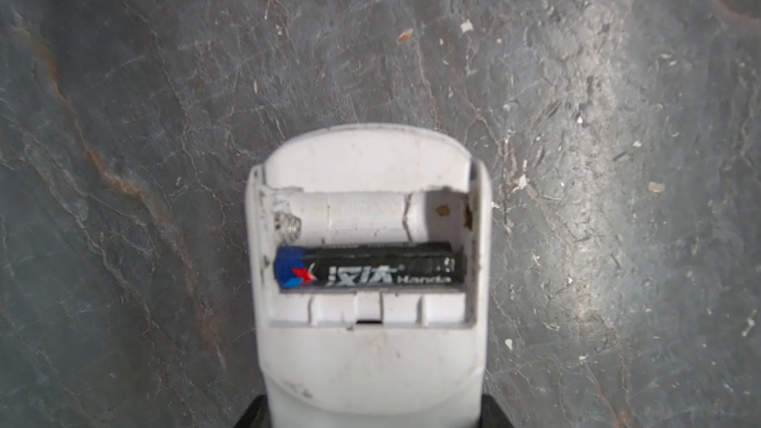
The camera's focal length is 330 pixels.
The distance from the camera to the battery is 0.079 m.
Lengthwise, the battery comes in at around 0.046 m.
